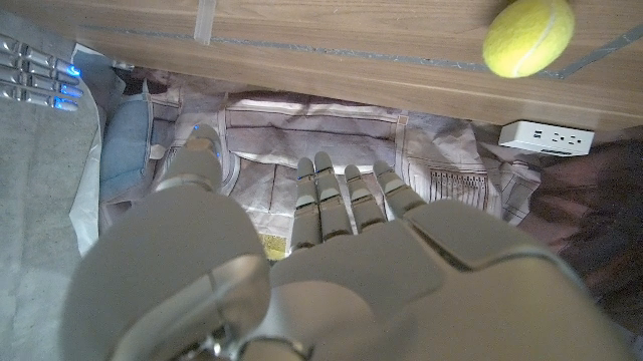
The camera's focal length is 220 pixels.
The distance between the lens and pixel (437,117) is 62.0 centimeters.
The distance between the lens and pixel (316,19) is 32.5 centimeters.
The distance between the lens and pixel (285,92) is 71.0 centimeters.
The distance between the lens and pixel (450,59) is 34.5 centimeters.
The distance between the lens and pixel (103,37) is 61.4 centimeters.
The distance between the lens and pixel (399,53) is 36.0 centimeters.
